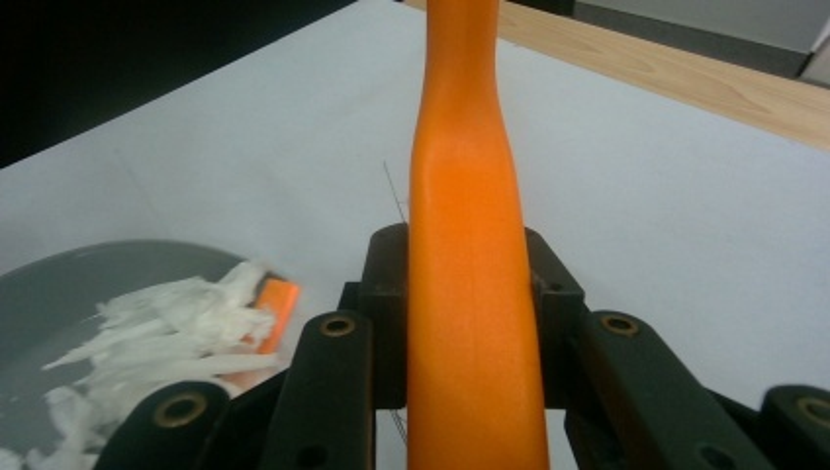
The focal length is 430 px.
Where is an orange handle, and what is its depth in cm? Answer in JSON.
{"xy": [474, 380], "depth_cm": 7.0}
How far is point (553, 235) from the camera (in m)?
0.221
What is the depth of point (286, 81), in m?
0.354
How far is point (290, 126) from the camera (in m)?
0.312
